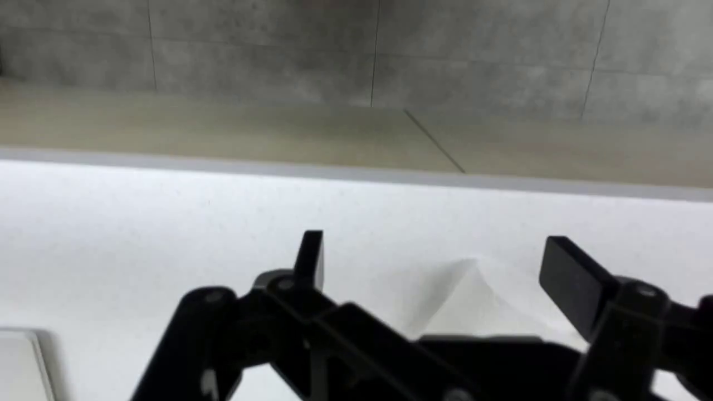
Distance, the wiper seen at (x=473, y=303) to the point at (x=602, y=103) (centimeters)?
About 107.7 centimeters.
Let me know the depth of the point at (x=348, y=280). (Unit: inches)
13.5 inches.
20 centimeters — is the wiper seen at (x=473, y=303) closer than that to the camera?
no
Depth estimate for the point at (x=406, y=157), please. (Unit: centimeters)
Approximately 44.0 centimeters.
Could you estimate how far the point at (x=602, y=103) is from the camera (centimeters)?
Estimated at 116.3 centimeters.
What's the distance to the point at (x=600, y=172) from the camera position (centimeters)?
Around 42.9 centimeters.
